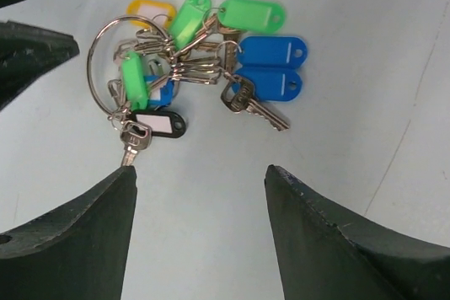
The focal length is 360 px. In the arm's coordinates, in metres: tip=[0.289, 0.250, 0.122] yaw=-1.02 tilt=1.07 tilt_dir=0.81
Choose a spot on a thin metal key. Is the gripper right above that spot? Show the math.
Thin metal key: pixel (135, 136)
Going straight down, the gripper lands at: (267, 175)
Gap right in the picture ≈ -0.104 m
Gap up in the picture ≈ 0.030 m
Picture right, in the arm's axes = (cos(yaw), sin(yaw)) = (cos(-1.02), sin(-1.02)) = (0.523, -0.852)
Picture up, in the arm's axes = (-sin(yaw), cos(yaw)) = (0.852, 0.523)
Move = gap right · picture right + gap up · picture up = -0.104 · (0.523, -0.852) + 0.030 · (0.852, 0.523) = (-0.029, 0.104) m
New position = tip + move = (0.289, 0.250) + (-0.029, 0.104) = (0.260, 0.354) m
Length of the move = √((-0.029)² + 0.104²) = 0.108 m
Lined up (within 0.02 m)? 0.108 ≥ 0.02, so no
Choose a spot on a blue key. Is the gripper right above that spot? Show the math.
Blue key: pixel (266, 50)
Going straight down, the gripper lands at: (267, 175)
Gap right in the picture ≈ 0.003 m
Gap up in the picture ≈ 0.084 m
Picture right, in the arm's axes = (cos(yaw), sin(yaw)) = (cos(-1.02), sin(-1.02)) = (0.523, -0.852)
Picture up, in the arm's axes = (-sin(yaw), cos(yaw)) = (0.852, 0.523)
Move = gap right · picture right + gap up · picture up = 0.003 · (0.523, -0.852) + 0.084 · (0.852, 0.523) = (0.073, 0.041) m
New position = tip + move = (0.289, 0.250) + (0.073, 0.041) = (0.362, 0.291) m
Length of the move = √(0.073² + 0.041²) = 0.084 m
Lined up (within 0.02 m)? 0.084 ≥ 0.02, so no
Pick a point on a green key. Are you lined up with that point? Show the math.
Green key: pixel (249, 14)
Going straight down, the gripper lands at: (267, 175)
Gap right in the picture ≈ -0.008 m
Gap up in the picture ≈ 0.112 m
Picture right, in the arm's axes = (cos(yaw), sin(yaw)) = (cos(-1.02), sin(-1.02)) = (0.523, -0.852)
Picture up, in the arm's axes = (-sin(yaw), cos(yaw)) = (0.852, 0.523)
Move = gap right · picture right + gap up · picture up = -0.008 · (0.523, -0.852) + 0.112 · (0.852, 0.523) = (0.091, 0.065) m
New position = tip + move = (0.289, 0.250) + (0.091, 0.065) = (0.380, 0.315) m
Length of the move = √(0.091² + 0.065²) = 0.112 m
Lined up (within 0.02 m)? 0.112 ≥ 0.02, so no
